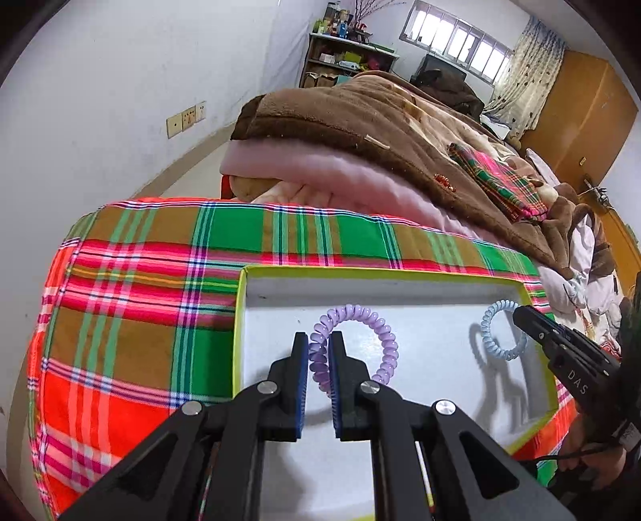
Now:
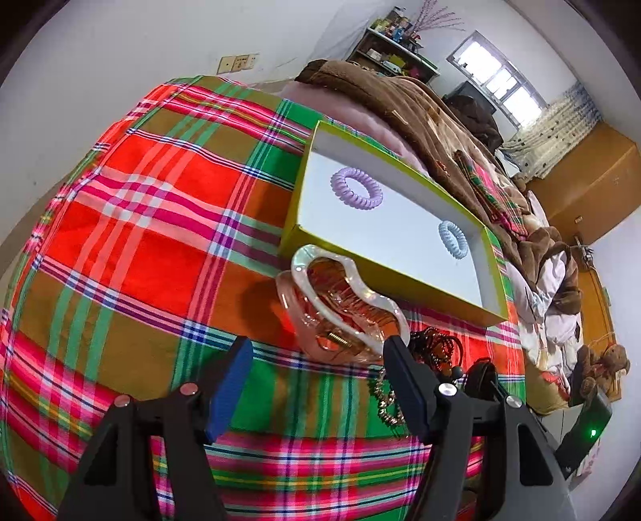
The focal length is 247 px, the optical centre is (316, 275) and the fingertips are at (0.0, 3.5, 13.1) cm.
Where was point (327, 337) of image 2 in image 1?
out of view
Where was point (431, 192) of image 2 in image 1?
[452, 284]
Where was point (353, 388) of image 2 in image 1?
out of view
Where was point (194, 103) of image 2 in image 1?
[90, 281]
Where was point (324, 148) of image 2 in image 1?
[274, 292]
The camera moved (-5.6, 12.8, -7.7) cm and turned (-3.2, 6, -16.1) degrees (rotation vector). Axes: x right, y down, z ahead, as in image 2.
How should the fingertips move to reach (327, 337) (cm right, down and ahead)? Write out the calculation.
Same point in image 1: out of view, so can't triangulate
Depth by eye ~ 13.2 cm
Right of the camera = (x - centre x) * depth / focal length = (327 - 316) * 13.2 / 247 = 0.6 cm
Down from the camera = (y - centre y) * depth / focal length = (337 - 275) * 13.2 / 247 = 3.3 cm
Offset = (right, down, depth) - fingertips = (0.6, 3.3, 13.2) - (0.0, 3.5, 13.1) = (0.6, -0.2, 0.1) cm
Between the fingers? yes
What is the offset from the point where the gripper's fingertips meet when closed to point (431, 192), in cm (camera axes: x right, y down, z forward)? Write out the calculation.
Same point in image 1: (452, 284)
Lens distortion: too large to triangulate
Depth by eye ~ 27.3 cm
Right of the camera ~ 14.3 cm
Down from the camera ~ -10.4 cm
Offset = (right, down, depth) - fingertips = (14.3, -10.4, 27.3) - (0.0, 3.5, 13.1) = (14.3, -13.9, 14.2) cm
Between the fingers? no
